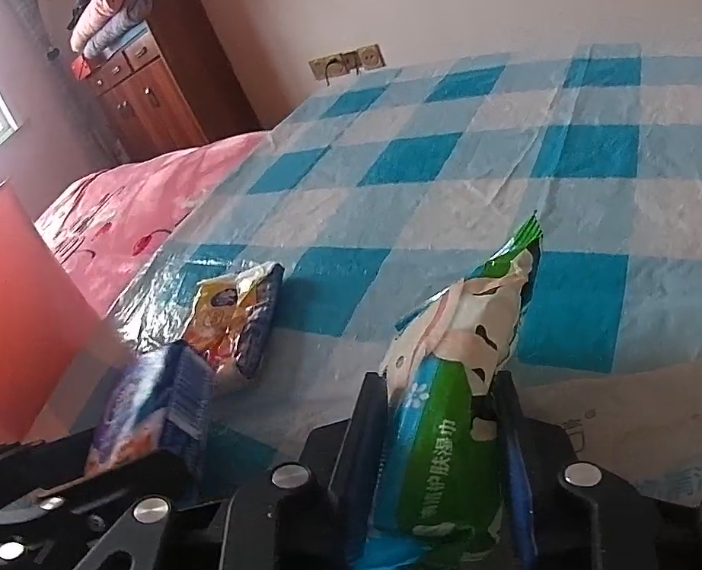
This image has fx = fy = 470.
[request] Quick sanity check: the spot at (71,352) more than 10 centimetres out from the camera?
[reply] Yep.
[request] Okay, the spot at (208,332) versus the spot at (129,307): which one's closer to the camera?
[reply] The spot at (208,332).
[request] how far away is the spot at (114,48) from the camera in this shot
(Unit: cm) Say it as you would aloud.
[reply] One hundred eighty-two centimetres.
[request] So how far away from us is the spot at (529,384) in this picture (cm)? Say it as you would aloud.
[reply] Fifteen centimetres.
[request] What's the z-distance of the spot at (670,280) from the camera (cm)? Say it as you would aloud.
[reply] Fourteen centimetres.
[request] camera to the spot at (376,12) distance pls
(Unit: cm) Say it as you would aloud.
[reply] One hundred forty centimetres.
